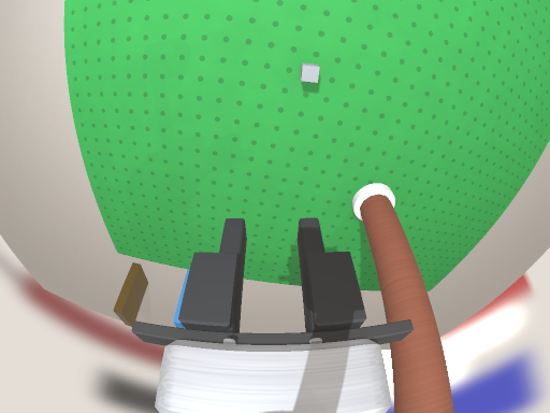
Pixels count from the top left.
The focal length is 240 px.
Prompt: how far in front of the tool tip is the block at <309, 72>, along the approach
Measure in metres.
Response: About 0.242 metres

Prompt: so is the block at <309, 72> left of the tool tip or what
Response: No

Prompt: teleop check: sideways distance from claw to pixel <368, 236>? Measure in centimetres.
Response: Right 16.8 centimetres

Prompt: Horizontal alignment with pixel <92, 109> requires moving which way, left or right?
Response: Left

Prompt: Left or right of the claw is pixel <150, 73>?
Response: Left

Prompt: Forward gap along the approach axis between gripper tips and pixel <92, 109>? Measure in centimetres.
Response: About 28.3 centimetres

